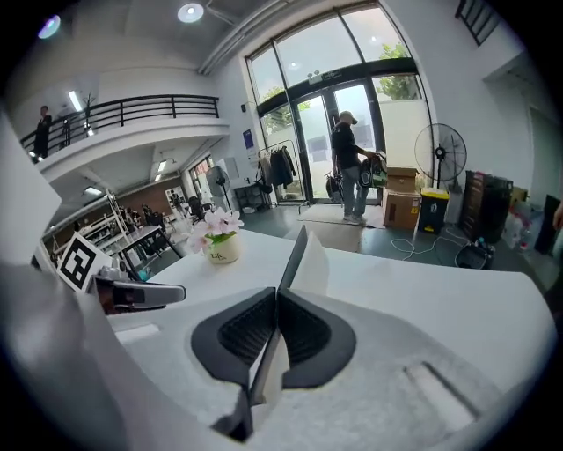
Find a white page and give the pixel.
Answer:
(312,263)

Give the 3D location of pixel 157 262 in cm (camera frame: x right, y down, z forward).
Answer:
(-284.4, 95.1, 243.0)

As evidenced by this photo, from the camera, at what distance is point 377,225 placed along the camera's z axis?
1.710m

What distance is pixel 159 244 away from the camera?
2716mm

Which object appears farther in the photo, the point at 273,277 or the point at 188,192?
the point at 188,192

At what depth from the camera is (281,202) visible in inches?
146.21

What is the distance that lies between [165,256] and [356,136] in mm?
4851

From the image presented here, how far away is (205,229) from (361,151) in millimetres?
1951

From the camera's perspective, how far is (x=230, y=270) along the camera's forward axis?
1.247 feet

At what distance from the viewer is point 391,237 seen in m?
1.412

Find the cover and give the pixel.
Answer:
(295,256)

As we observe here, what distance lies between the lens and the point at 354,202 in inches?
73.40

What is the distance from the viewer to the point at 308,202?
10.203ft

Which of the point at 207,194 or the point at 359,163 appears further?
the point at 207,194

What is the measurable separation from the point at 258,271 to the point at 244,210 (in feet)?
11.548

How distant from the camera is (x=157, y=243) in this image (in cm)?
266.7

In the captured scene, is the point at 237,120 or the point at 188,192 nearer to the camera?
the point at 237,120

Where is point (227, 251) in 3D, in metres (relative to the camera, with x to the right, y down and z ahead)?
(-0.161, 0.092, 0.404)

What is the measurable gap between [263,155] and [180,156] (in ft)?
13.399
